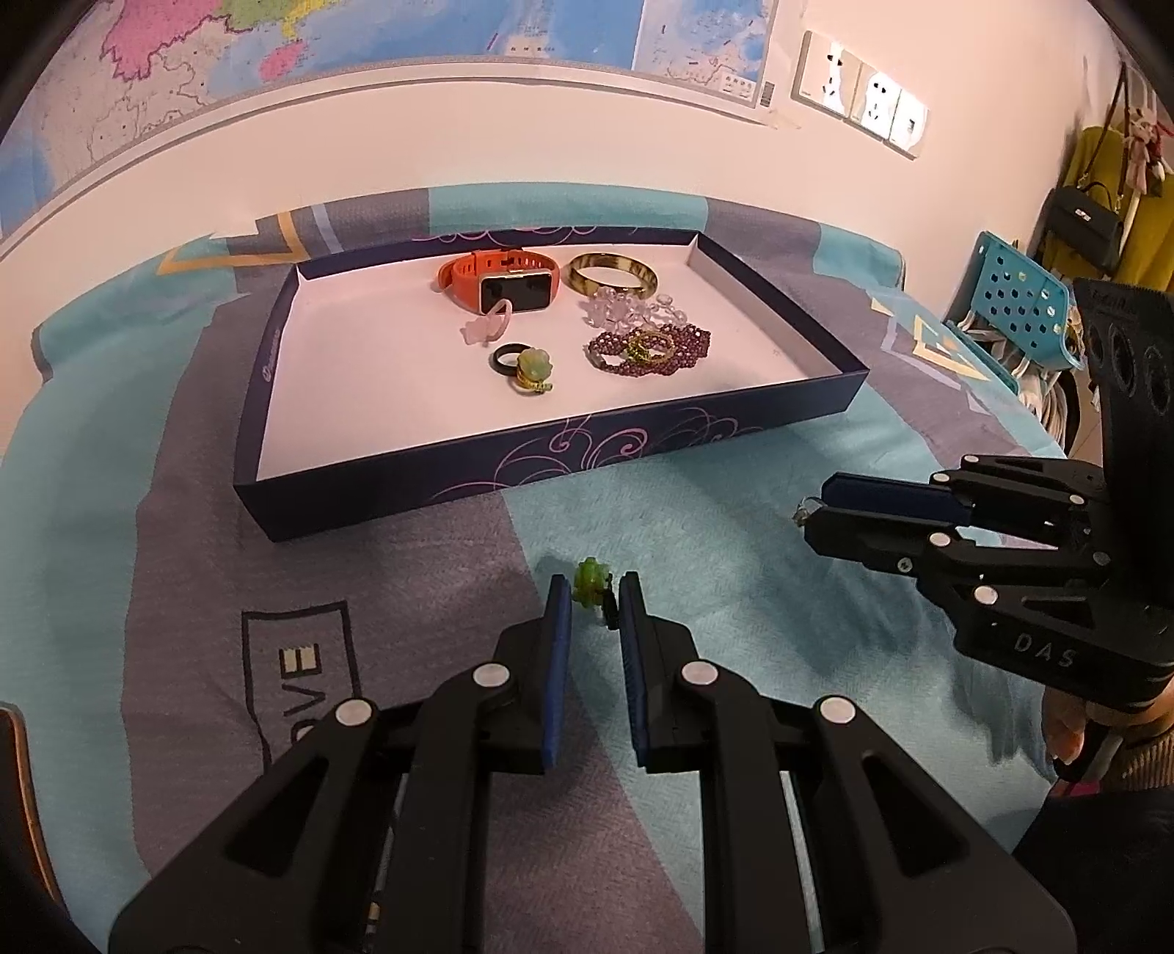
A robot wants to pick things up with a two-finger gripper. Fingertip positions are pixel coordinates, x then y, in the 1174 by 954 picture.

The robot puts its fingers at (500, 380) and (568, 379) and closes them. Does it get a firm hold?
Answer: Yes

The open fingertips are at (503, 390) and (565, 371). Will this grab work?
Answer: Yes

